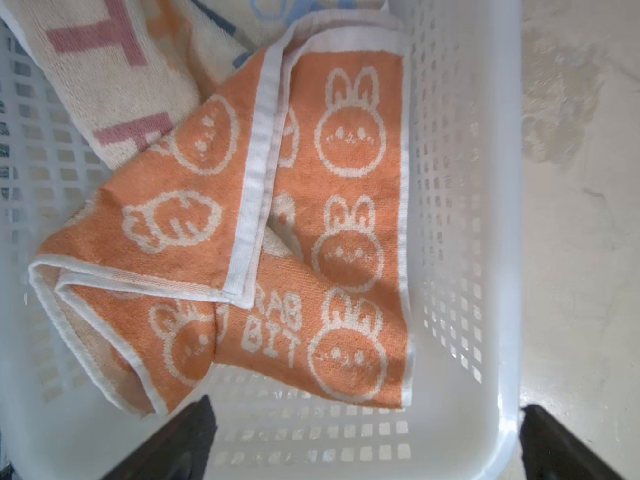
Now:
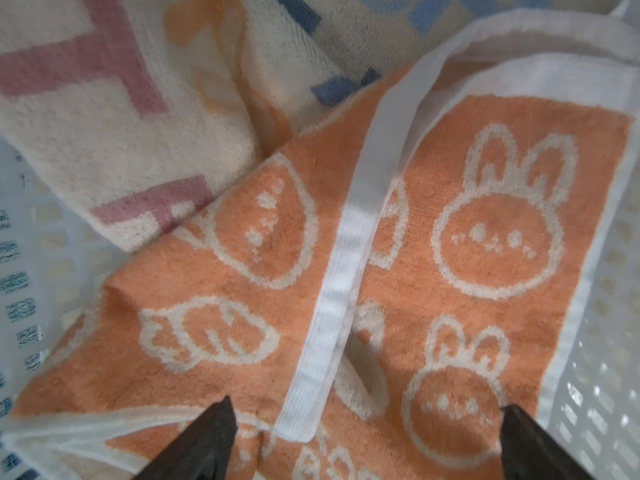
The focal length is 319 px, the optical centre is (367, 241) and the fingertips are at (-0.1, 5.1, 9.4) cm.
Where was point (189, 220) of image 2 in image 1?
[158, 140]
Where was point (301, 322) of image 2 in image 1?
[234, 195]
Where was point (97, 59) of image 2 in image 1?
[109, 34]
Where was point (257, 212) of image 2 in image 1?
[202, 128]
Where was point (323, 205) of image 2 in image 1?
[240, 113]
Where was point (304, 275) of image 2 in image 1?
[233, 158]
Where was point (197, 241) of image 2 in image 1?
[164, 150]
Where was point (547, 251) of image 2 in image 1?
[378, 135]
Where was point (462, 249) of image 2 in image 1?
[333, 145]
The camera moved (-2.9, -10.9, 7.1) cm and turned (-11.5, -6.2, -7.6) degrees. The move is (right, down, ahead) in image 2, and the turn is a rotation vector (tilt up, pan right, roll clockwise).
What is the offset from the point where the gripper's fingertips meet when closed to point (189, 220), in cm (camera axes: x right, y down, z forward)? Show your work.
Match in image 1: (158, 140)
Lens distortion: small
Corrected for the turn = (158, 140) rotated by (11.5, 6.2, 7.6) degrees = (207, 46)
Disparity in y = 46 - 220 = -174 px
Pixels from centre = 46 - 241 = -195 px
Depth = (focal length * move down - pixels from centre * move ahead) / disparity = (319 * (-10.9) - (-195) * 7.1) / (-174) = (-3477.1 - (-1384.5)) / (-174) = -2092.6 / (-174) = 12.0 cm
Right of the camera = (x - centre x) * depth / focal length = (189 - 367) * 12.0 / 319 = -6.7 cm
Down from the camera = (y - centre y) * depth / focal length = (220 - 241) * 12.0 / 319 = -0.8 cm
Offset = (right, down, depth) - fingertips = (-6.7, -0.8, 12.0) - (-0.1, 5.1, 9.4) = (-6.6, -5.9, 2.6) cm
Is that point where the fingertips would close? no
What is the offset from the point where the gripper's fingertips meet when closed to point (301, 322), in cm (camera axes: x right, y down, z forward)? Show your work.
Match in image 1: (234, 195)
Lens distortion: small
Corrected for the turn = (234, 195) rotated by (11.5, 6.2, 7.6) degrees = (278, 114)
Disparity in y = 114 - 322 = -208 px
Pixels from centre = 114 - 241 = -127 px
Depth = (focal length * move down - pixels from centre * move ahead) / disparity = (319 * (-10.9) - (-127) * 7.1) / (-208) = (-3477.1 - (-901.7)) / (-208) = -2575.4 / (-208) = 12.4 cm
Right of the camera: about -2.6 cm
Down from the camera: about 2.9 cm
Offset = (right, down, depth) - fingertips = (-2.6, 2.9, 12.4) - (-0.1, 5.1, 9.4) = (-2.5, -2.2, 3.0) cm
Is that point where the fingertips would close? no
